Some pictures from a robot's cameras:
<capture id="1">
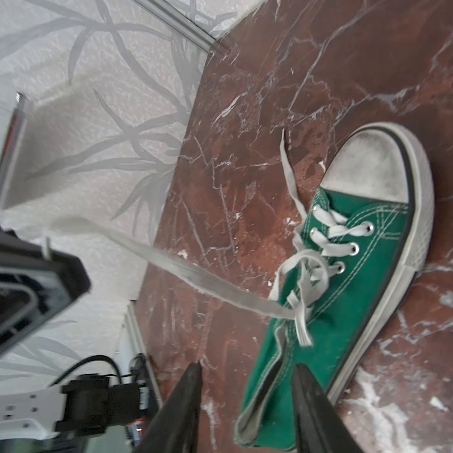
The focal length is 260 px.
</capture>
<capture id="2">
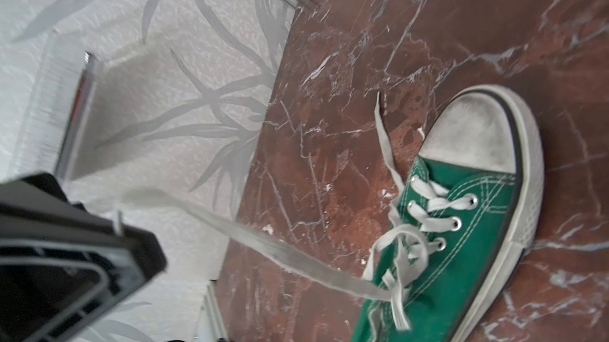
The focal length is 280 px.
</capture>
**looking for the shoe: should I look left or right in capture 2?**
right

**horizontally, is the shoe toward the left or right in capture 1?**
right

